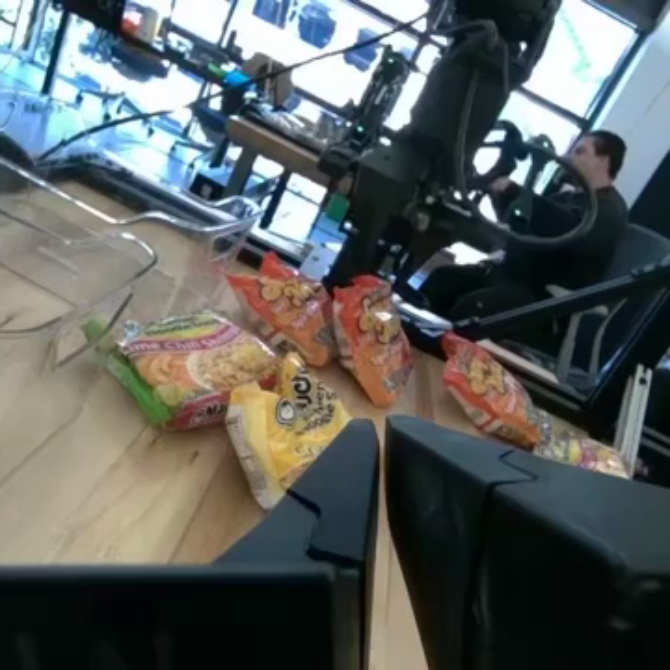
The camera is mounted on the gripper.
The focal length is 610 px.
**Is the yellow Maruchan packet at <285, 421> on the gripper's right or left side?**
left

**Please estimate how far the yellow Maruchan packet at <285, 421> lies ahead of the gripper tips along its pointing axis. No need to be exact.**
227 millimeters

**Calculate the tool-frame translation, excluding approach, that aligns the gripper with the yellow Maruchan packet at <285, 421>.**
33 millimeters to the left, 113 millimeters down

